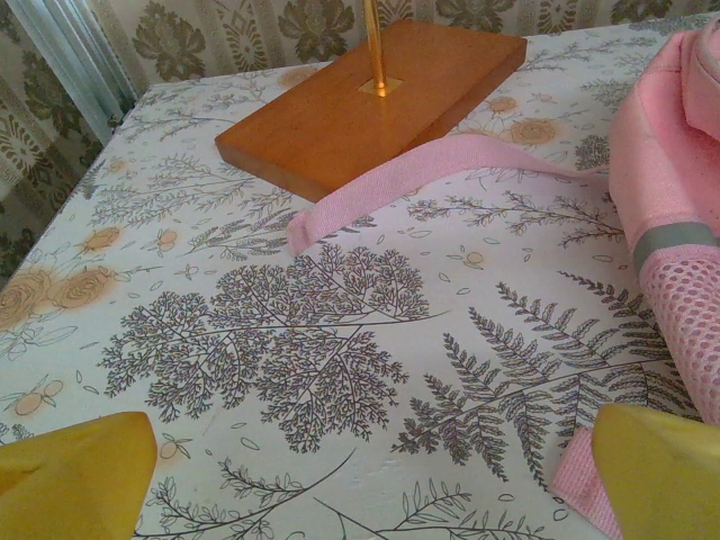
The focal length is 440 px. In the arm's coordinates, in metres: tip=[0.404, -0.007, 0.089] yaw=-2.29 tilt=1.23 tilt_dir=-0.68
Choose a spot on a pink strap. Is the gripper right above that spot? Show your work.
Pink strap: pixel (446, 156)
Where the gripper would land: (398, 522)
Gap right in the image: about 0.040 m
Gap up in the image: about 0.181 m
Image right, in the arm's axes = (cos(yaw), sin(yaw)) = (cos(-2.29), sin(-2.29)) = (-0.659, -0.752)
Image up, in the arm's axes = (-sin(yaw), cos(yaw)) = (0.752, -0.659)
Move = gap right * image right + gap up * image up = 0.040 * (-0.659, -0.752) + 0.181 * (0.752, -0.659) = (0.110, -0.149) m
Goal = tip + move = (0.404, -0.007) + (0.110, -0.149) = (0.514, -0.156) m
Distance to move = sqrt(0.110^2 + (-0.149)^2) = 0.185 m
Lined up (within 0.02 m)? 0.185 >= 0.02, so no
